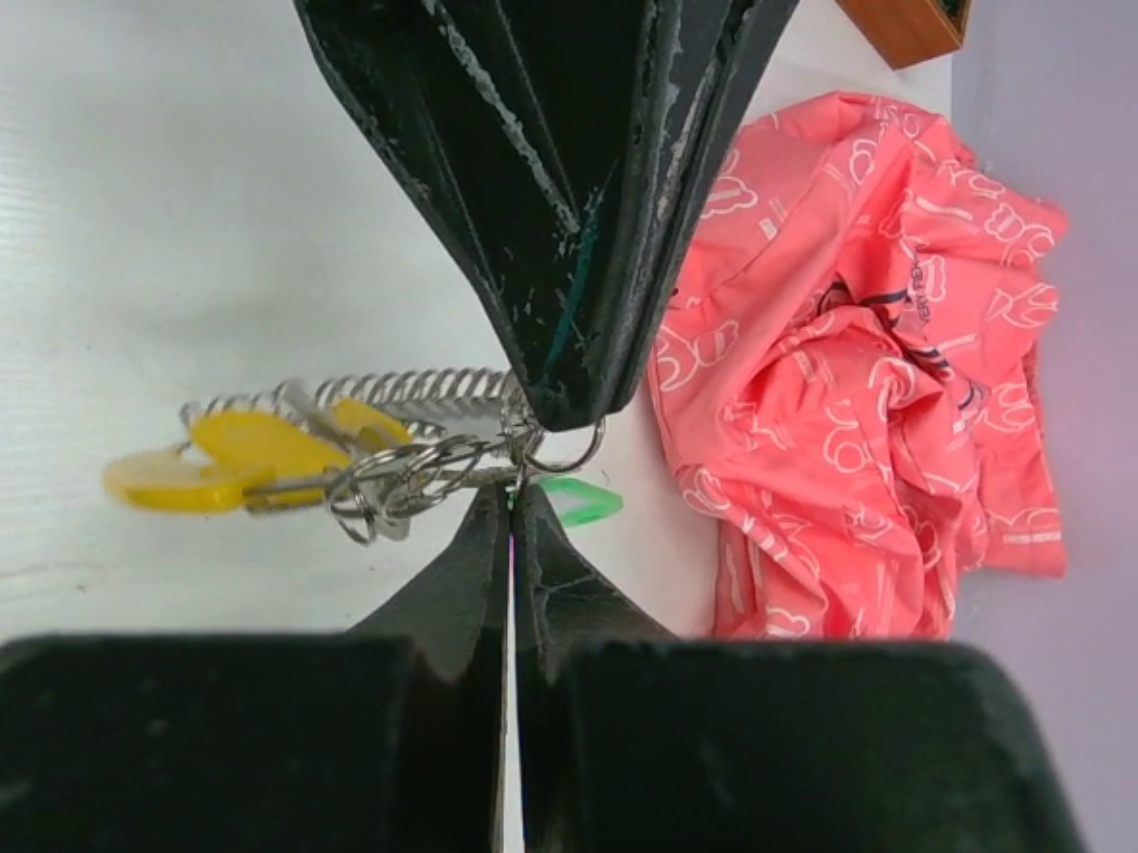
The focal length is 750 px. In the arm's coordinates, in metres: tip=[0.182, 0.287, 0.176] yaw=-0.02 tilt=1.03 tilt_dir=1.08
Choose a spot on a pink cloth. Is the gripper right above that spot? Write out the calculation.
Pink cloth: pixel (841, 367)
Going straight down, the gripper lands at: (248, 452)
Gap right in the image ≈ 0.293 m
Gap up in the image ≈ 0.037 m
Image right, in the arm's axes = (cos(yaw), sin(yaw)) = (cos(-0.02), sin(-0.02)) = (1.000, -0.020)
Image up, in the arm's axes = (-sin(yaw), cos(yaw)) = (0.020, 1.000)
Move = gap right · image right + gap up · image up = 0.293 · (1.000, -0.020) + 0.037 · (0.020, 1.000) = (0.294, 0.031) m
Target = tip + move = (0.182, 0.287) + (0.294, 0.031) = (0.476, 0.318) m
Length of the move = √(0.294² + 0.031²) = 0.296 m
Lined up (within 0.02 m)? 0.296 ≥ 0.02, so no
